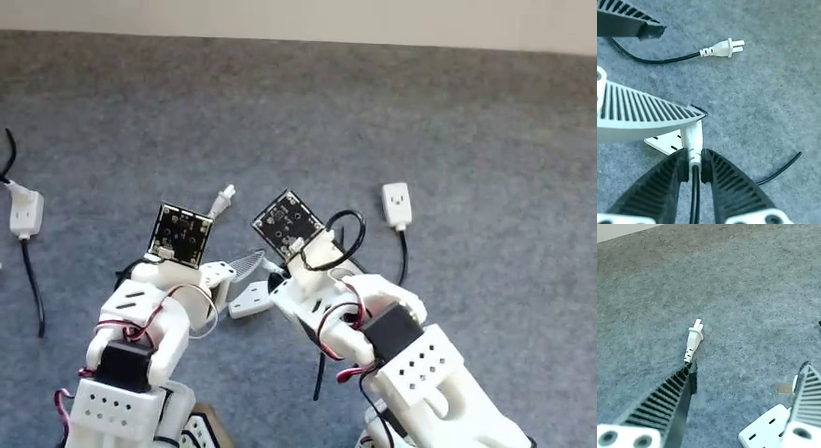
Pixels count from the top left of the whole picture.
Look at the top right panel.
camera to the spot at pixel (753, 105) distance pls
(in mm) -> 237 millimetres
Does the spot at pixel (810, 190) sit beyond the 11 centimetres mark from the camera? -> Yes
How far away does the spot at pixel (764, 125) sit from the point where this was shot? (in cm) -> 23.2 centimetres
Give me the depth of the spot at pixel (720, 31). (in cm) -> 26.0 centimetres
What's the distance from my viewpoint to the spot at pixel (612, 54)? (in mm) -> 237 millimetres
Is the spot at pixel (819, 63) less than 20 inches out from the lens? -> Yes
